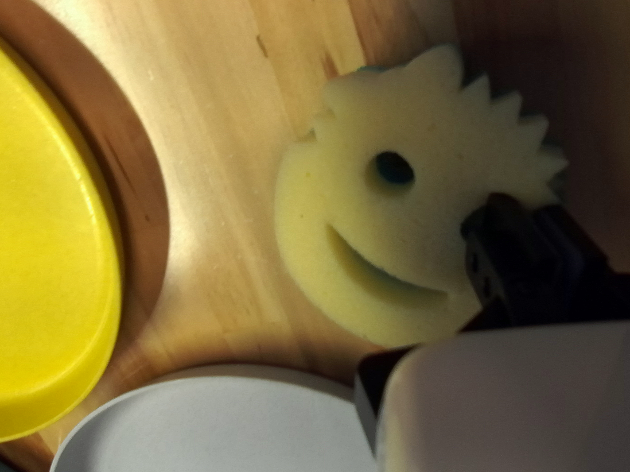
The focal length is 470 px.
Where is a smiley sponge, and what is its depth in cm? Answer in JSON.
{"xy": [417, 145], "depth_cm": 14.5}
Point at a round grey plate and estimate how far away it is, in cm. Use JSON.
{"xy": [231, 420], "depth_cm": 25.9}
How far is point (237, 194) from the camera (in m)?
0.206
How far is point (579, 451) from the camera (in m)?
0.060
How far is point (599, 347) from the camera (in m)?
0.075
